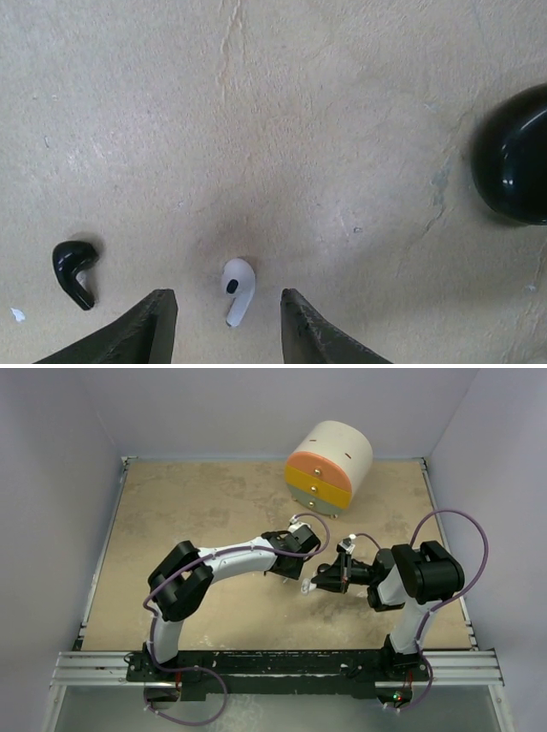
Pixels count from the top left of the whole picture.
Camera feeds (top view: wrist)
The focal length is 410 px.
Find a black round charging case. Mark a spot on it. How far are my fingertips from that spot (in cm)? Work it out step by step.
Where the fingertips would meet: pixel (225, 298), depth ~ 14.8 cm
Black round charging case: pixel (532, 151), depth ~ 13.4 cm
Forward = object depth - fingertip depth = 13.4 - 14.8 = -1.4 cm
Right of the fingertips ~ 10.2 cm
Down from the fingertips ~ -5.1 cm
Total distance = sqrt(forward**2 + right**2 + down**2) = sqrt((-1.4)**2 + 10.2**2 + (-5.1)**2) = 11.5 cm
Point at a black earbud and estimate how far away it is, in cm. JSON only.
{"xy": [74, 272], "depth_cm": 16.4}
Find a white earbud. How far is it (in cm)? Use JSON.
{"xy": [238, 289], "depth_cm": 17.4}
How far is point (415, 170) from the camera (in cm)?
15.6
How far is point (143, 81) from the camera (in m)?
0.147
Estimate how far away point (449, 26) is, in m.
0.138
